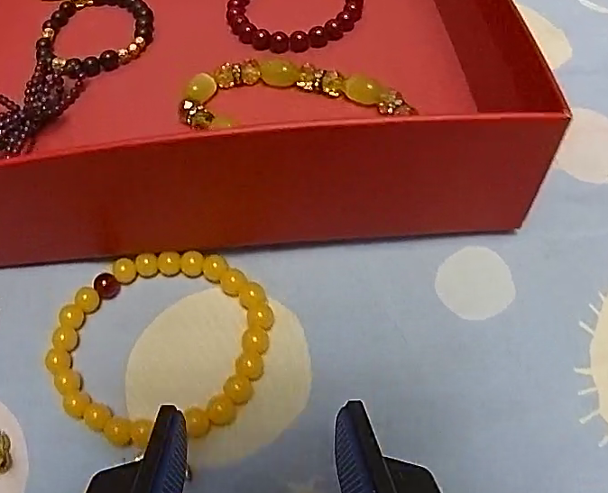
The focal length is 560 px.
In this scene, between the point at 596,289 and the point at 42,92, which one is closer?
the point at 596,289

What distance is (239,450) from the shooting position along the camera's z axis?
5.37 inches

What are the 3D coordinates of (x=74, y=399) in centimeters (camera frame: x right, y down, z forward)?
(-6.2, 4.1, 13.9)

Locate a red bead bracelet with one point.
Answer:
(297,9)

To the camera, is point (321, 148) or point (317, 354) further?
point (317, 354)

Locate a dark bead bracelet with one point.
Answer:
[98,27]

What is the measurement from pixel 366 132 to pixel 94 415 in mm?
100

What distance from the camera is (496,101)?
6.59 inches

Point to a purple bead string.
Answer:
(13,122)

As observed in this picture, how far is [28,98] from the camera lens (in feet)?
0.641

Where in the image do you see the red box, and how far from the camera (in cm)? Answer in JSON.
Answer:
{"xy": [166, 212], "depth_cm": 14.6}

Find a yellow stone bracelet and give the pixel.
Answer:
(301, 90)

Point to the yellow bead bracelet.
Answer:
(161, 351)

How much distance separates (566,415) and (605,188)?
81mm

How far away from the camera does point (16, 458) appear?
13.4 cm

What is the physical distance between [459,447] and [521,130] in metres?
0.080

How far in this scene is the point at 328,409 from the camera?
14.1 centimetres

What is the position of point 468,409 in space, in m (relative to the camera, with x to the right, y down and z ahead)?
(0.044, 0.042, 0.139)

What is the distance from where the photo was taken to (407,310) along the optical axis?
0.155 metres

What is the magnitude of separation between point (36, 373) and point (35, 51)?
6.34 inches

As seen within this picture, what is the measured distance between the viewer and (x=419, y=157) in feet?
0.432

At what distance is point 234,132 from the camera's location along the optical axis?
0.400ft

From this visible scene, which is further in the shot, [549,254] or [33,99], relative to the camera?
[33,99]
